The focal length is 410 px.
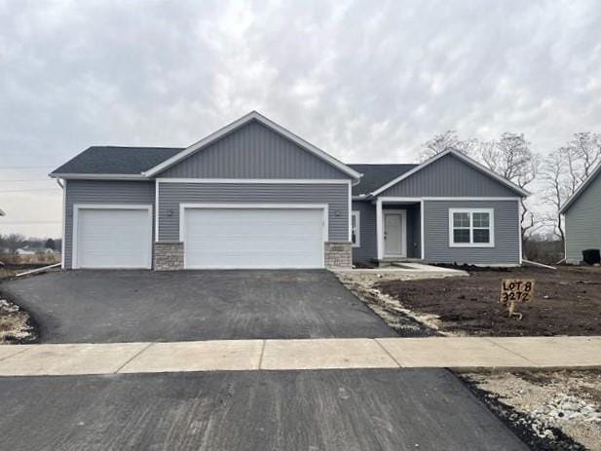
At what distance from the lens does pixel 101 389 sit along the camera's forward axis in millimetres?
4066

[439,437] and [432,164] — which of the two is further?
[432,164]

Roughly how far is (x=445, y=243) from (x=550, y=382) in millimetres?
13553

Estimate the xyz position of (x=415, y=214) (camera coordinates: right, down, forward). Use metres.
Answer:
(5.16, -0.48, 18.27)

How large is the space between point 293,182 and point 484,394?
37.0ft

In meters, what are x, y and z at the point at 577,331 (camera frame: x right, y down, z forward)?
(4.36, 1.67, 6.42)

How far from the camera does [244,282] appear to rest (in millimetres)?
11336

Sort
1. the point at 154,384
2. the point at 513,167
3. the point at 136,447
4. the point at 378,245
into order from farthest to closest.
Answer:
1. the point at 513,167
2. the point at 378,245
3. the point at 154,384
4. the point at 136,447

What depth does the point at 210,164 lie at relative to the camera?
47.7 feet

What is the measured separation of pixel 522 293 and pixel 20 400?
23.9ft

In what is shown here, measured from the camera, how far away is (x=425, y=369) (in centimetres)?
460

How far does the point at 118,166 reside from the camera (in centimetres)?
1570

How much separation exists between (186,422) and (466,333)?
183 inches

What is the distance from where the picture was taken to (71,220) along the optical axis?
14906 mm

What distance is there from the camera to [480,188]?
1744 centimetres

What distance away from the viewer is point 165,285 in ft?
36.1

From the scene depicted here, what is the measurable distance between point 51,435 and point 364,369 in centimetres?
304

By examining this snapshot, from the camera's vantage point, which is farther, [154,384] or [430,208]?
[430,208]

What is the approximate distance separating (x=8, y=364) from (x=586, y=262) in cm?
2445

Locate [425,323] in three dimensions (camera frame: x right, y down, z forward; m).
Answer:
(2.14, 1.69, 6.99)

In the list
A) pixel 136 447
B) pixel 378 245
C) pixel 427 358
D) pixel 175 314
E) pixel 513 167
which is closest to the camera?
pixel 136 447

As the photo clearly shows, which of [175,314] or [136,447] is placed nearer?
[136,447]

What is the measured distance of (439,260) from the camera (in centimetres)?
1731
